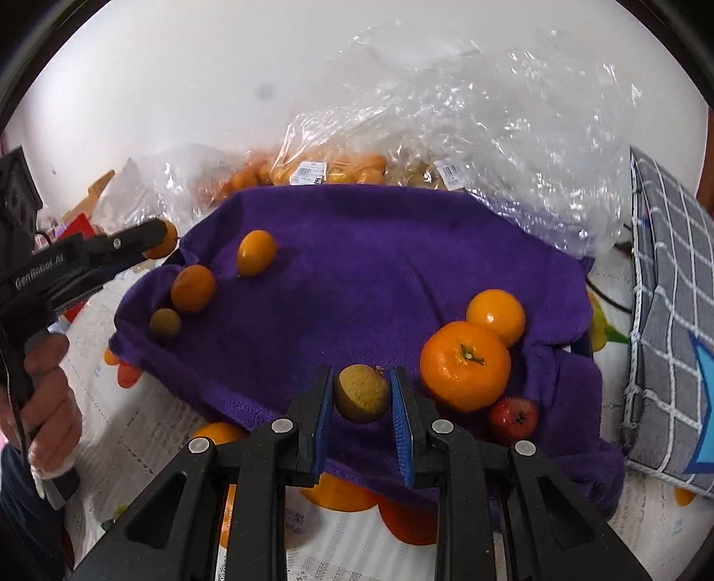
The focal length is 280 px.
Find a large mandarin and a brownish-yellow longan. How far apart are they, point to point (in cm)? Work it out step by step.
Large mandarin: pixel (464, 364), depth ≈ 10.4 cm
Brownish-yellow longan: pixel (360, 393), depth ≈ 10.7 cm
Gap in the image plane ≈ 4.4 cm
Depth gap = 10.7 - 10.4 = 0.3 cm
Straight-line distance = √(gap in the image plane² + depth gap²) = √(4.4² + 0.3²) = 4.4 cm
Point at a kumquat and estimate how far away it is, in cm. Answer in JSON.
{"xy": [168, 237], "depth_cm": 14.5}
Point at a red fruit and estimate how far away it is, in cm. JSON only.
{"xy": [513, 418], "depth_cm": 10.0}
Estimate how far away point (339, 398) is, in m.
0.11
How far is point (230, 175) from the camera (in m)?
0.34
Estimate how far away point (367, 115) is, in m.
0.29
